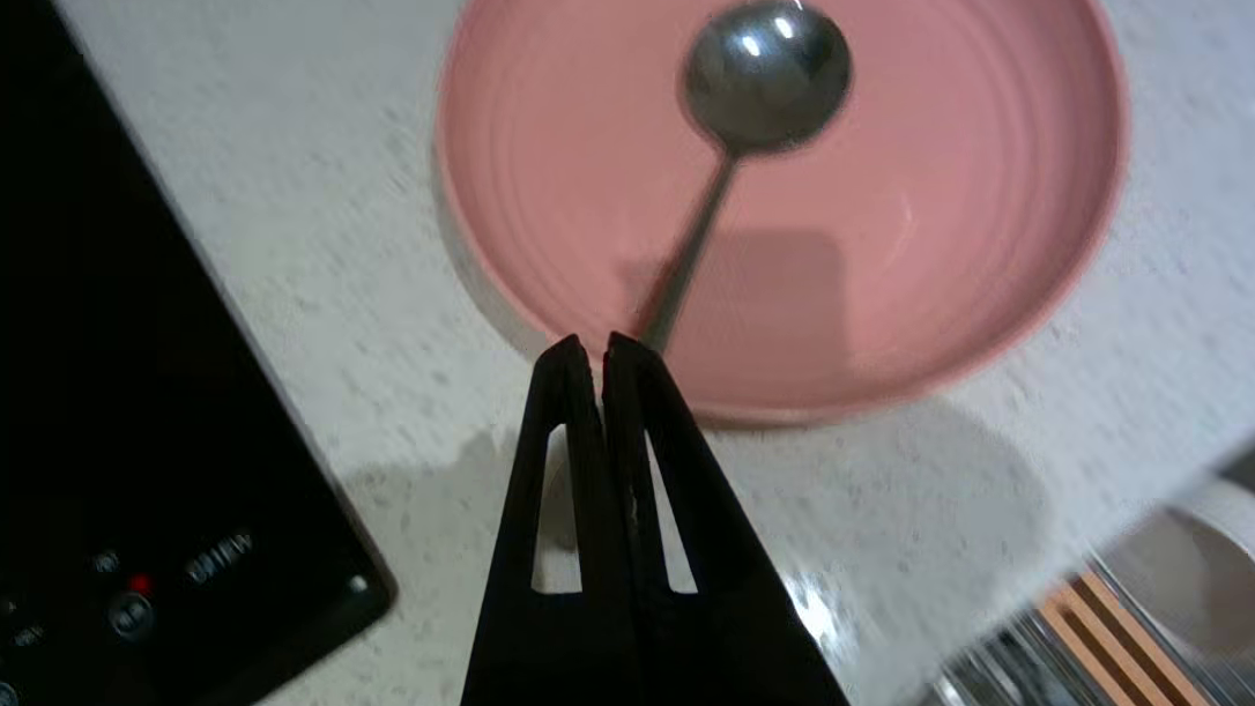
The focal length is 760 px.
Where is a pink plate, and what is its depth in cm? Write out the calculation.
Pixel: (904, 242)
Edge pixels: (448, 201), (1114, 201)
Size in pixels = 1114 - 448 = 666 px
Real size ≈ 18.3 cm
Distance from the camera = focal length * real size / size in pixels = 760 * 18.3 / 666 = 20.9 cm
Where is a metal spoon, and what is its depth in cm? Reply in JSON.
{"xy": [765, 80], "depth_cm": 23.8}
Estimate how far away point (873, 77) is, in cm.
24.0
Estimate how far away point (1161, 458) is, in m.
0.21
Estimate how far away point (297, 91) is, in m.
0.27
